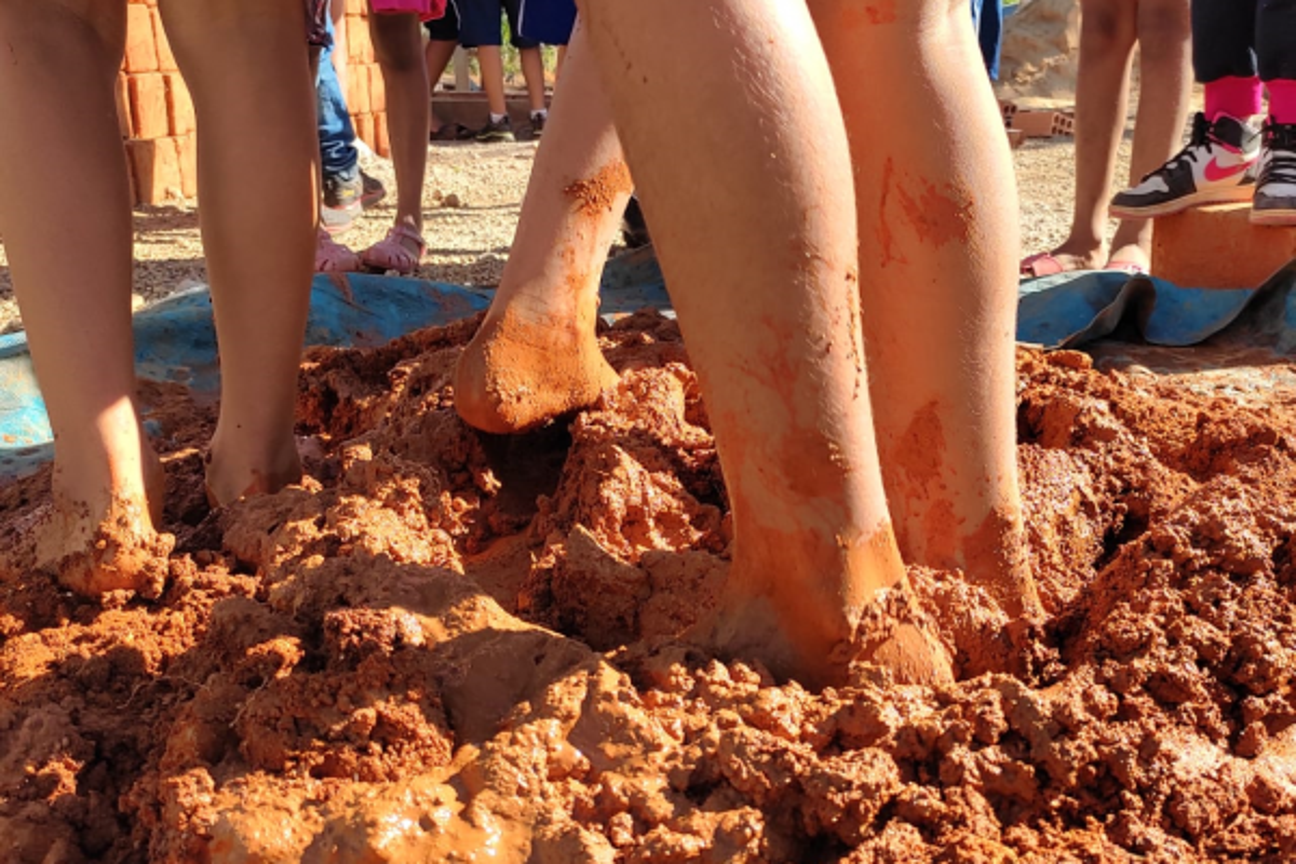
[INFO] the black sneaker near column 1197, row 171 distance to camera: 2.2 metres.
